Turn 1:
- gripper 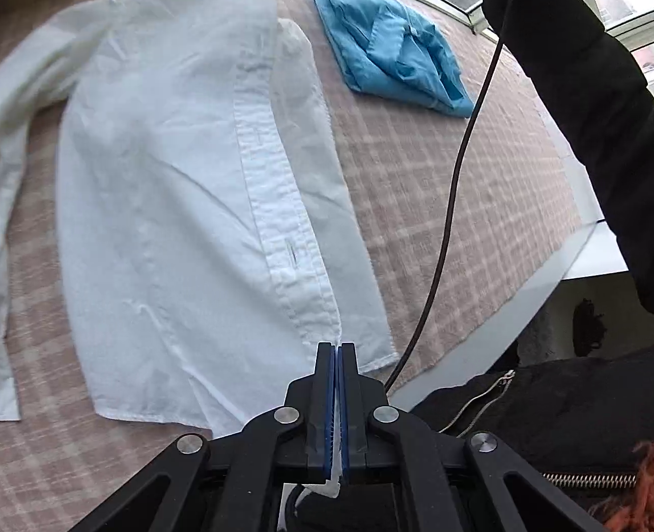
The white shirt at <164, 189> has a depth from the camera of 225 millimetres.
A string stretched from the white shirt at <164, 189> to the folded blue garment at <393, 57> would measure 338 millimetres.
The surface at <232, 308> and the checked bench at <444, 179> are 336 millimetres apart.
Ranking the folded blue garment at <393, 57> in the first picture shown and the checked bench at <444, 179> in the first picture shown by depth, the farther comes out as the checked bench.
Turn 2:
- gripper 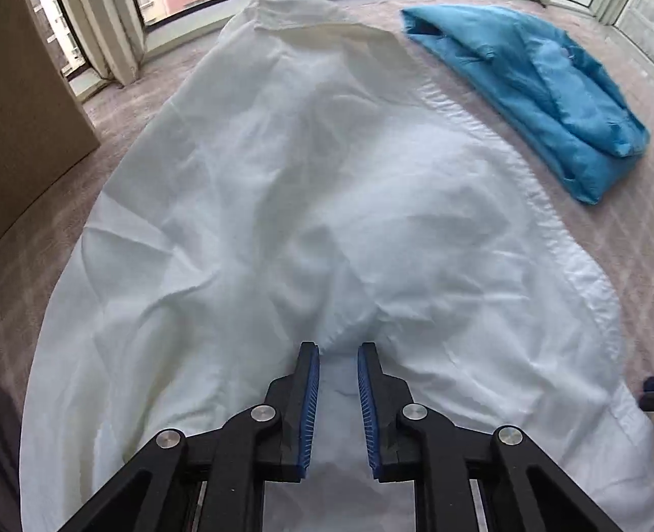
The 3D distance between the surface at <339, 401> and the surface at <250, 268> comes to 70 millimetres.
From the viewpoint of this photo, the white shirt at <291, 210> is 152 millimetres away.
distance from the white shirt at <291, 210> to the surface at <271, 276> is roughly 35 millimetres
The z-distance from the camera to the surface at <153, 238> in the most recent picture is 148 millimetres.
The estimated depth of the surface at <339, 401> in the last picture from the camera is 124 millimetres.
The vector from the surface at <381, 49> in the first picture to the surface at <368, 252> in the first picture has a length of 290 millimetres.
